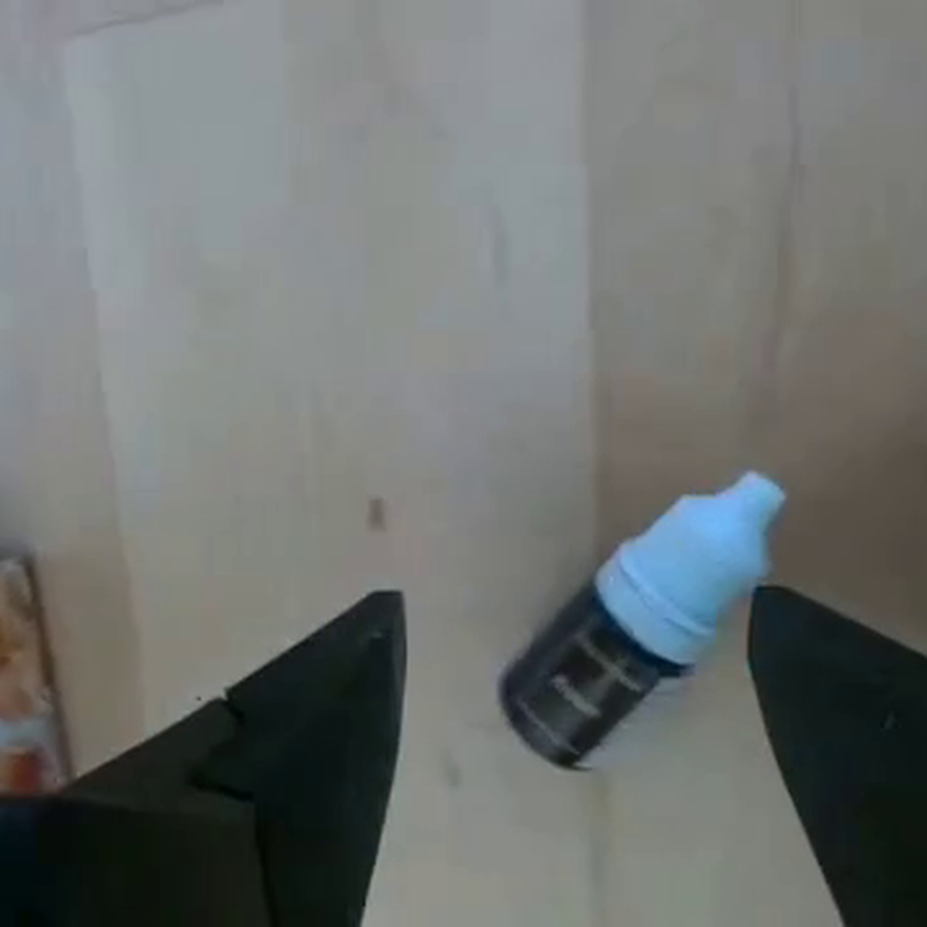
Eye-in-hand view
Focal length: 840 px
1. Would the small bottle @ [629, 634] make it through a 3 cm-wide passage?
Yes.
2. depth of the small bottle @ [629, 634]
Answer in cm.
Approximately 11.1 cm.
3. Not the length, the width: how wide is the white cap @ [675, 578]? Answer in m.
Approximately 0.015 m.
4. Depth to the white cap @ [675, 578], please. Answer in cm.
Approximately 10.9 cm.
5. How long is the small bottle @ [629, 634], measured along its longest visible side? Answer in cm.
Approximately 5.1 cm.
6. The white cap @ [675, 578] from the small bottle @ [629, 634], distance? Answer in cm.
Approximately 1.0 cm.
